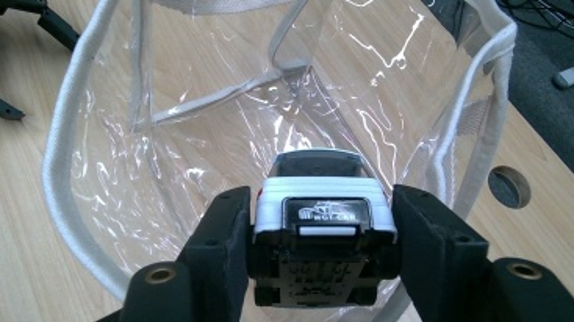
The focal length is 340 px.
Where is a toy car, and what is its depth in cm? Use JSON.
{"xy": [322, 250], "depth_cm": 9.0}
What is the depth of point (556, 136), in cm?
118.5
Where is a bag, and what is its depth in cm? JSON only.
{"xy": [215, 83], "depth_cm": 34.9}
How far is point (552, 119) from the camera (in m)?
1.21
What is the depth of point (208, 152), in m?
0.32
